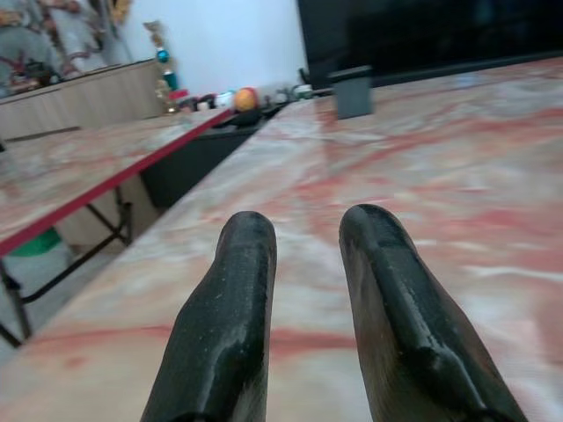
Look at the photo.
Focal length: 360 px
Query: Depth of point (199, 117) from the viewer?
Result: 97.2 cm
Query: How far into the scene is point (241, 269), counting from the camera?
Result: 7.1 cm
Query: Give the range difference of point (33, 178) relative to point (390, 238).
Result: 67.5 cm
Query: point (221, 275) further than 4 cm from cam
Reply YES or NO.
Result: YES
Query: Which is the more faraway one, point (199, 121) or point (307, 351)?
Result: point (199, 121)
Query: If you stretched a string from point (33, 178) straight to point (390, 238), how long would it be?
Result: 87.9 cm
